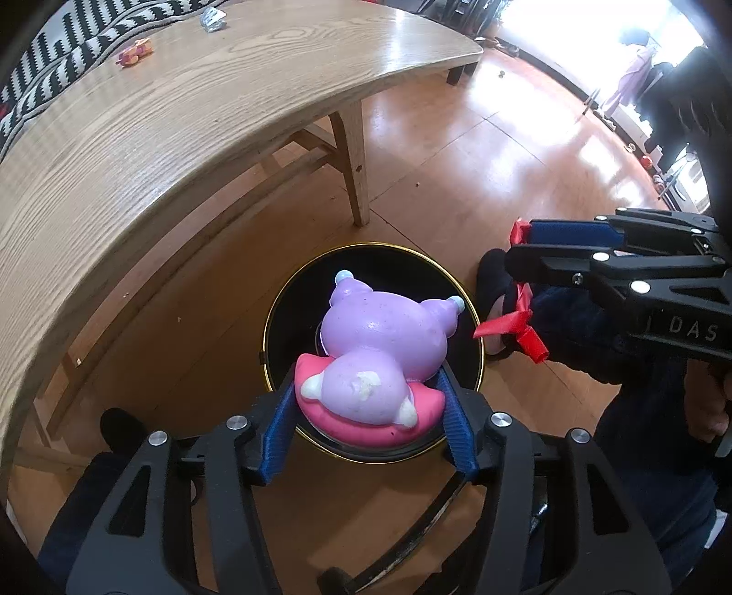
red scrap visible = Yes
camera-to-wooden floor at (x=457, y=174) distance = 0.765 metres
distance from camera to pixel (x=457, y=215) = 0.699 metres
